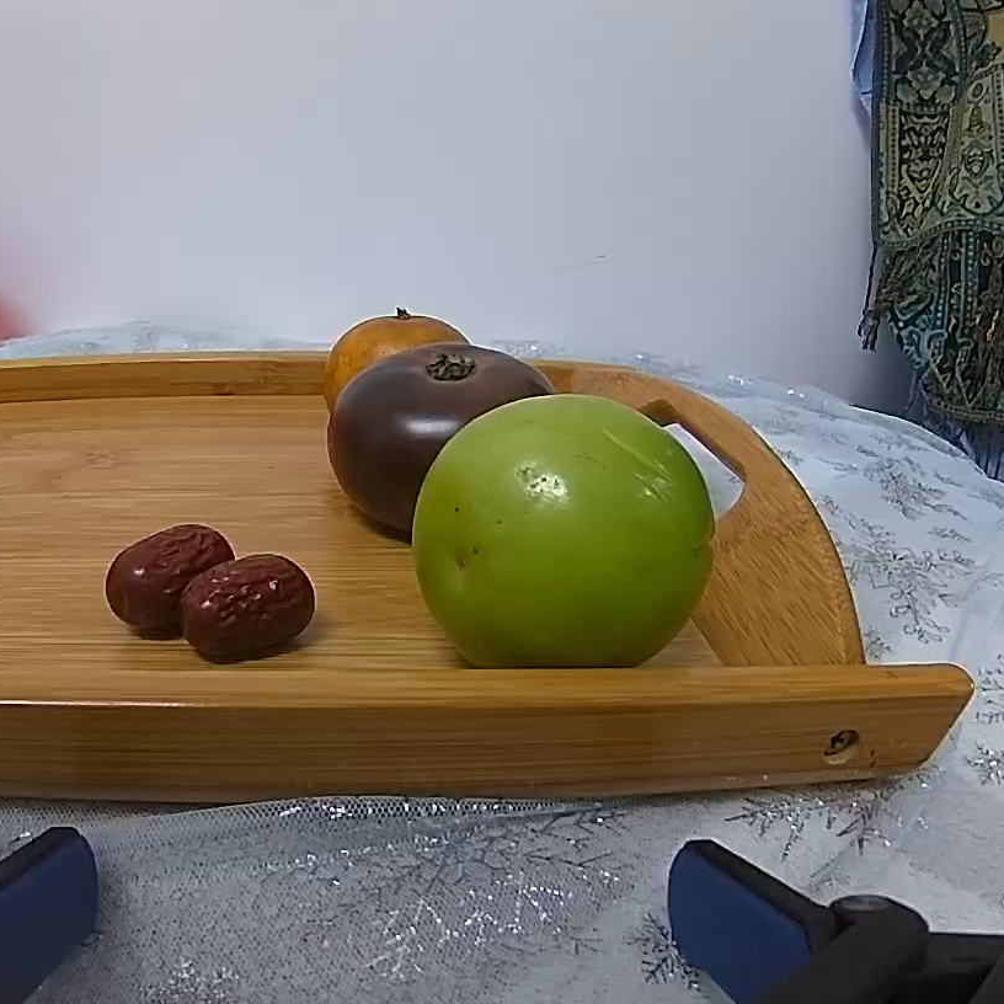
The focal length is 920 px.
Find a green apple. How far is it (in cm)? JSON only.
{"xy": [564, 522], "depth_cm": 15.8}
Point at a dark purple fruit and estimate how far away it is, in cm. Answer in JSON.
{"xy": [406, 406], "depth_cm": 23.4}
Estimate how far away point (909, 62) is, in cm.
53.6
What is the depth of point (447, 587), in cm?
17.4
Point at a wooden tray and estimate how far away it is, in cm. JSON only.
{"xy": [762, 683], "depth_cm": 16.1}
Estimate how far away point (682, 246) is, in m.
0.659
